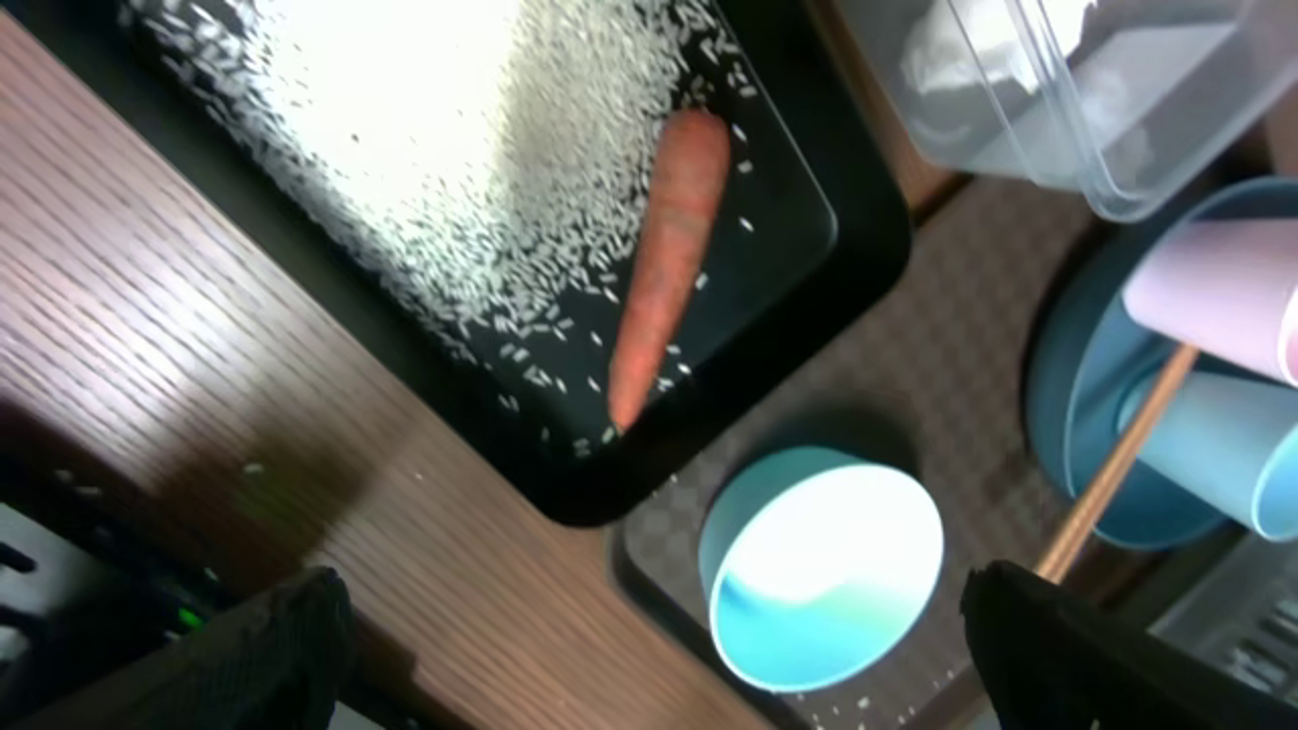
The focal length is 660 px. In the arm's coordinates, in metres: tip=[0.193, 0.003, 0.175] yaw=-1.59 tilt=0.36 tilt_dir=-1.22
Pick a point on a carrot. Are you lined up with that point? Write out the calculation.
Carrot: pixel (692, 165)
Spot straight below the gripper: (495, 307)
Error right in the picture ≈ 0.070 m
Error up in the picture ≈ 0.054 m
Picture right, in the arm's axes = (cos(yaw), sin(yaw)) = (cos(-1.59), sin(-1.59)) = (-0.019, -1.000)
Picture up, in the arm's axes = (-sin(yaw), cos(yaw)) = (1.000, -0.019)
Move = error right × picture right + error up × picture up = 0.070 × (-0.019, -1.000) + 0.054 × (1.000, -0.019) = (0.053, -0.071) m
Goal = tip + move = (0.193, 0.003) + (0.053, -0.071) = (0.246, -0.068) m
Length of the move = √(0.053² + (-0.071)²) = 0.089 m
Lined up (within 0.02 m)? 0.089 ≥ 0.02, so no
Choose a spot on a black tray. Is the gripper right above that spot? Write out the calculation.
Black tray: pixel (800, 272)
Spot straight below the gripper: (495, 307)
Error right in the picture ≈ 0.135 m
Error up in the picture ≈ 0.007 m
Picture right, in the arm's axes = (cos(yaw), sin(yaw)) = (cos(-1.59), sin(-1.59)) = (-0.019, -1.000)
Picture up, in the arm's axes = (-sin(yaw), cos(yaw)) = (1.000, -0.019)
Move = error right × picture right + error up × picture up = 0.135 × (-0.019, -1.000) + 0.007 × (1.000, -0.019) = (0.004, -0.135) m
Goal = tip + move = (0.193, 0.003) + (0.004, -0.135) = (0.197, -0.132) m
Length of the move = √(0.004² + (-0.135)²) = 0.135 m
Lined up (within 0.02 m)? 0.135 ≥ 0.02, so no
